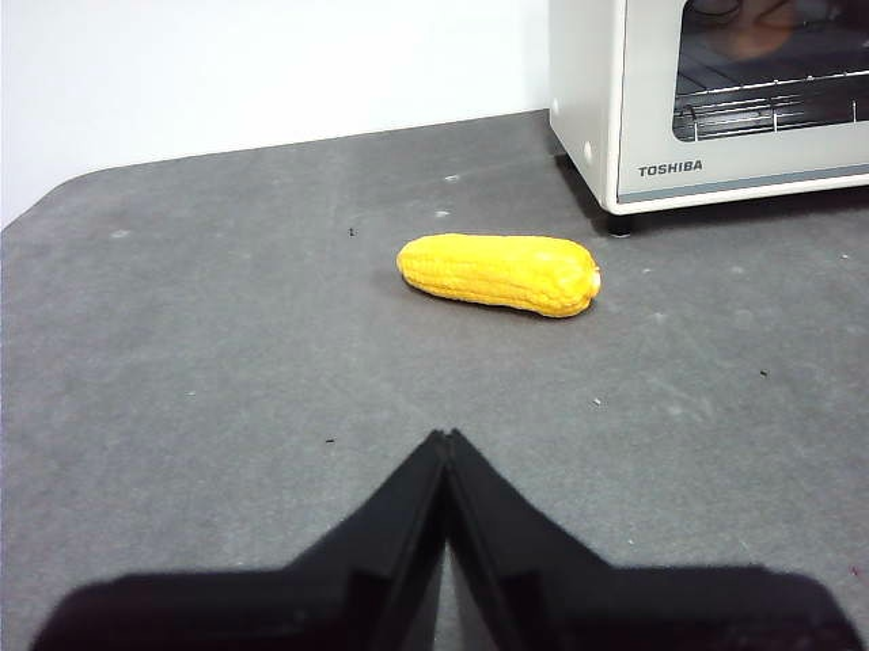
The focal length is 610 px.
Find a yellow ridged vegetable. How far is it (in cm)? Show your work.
Location: (547, 277)
Edges: (494, 304), (502, 236)
Apparent span = √((502 - 494)² + (304 - 236)²) = 68 px
Real span ≈ 4.2 cm
Depth = focal length × real span / apparent span = 610 × 4.2 / 68 = 37.7 cm
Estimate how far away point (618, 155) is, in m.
0.40
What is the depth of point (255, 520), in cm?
27.2
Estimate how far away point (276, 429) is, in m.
0.32
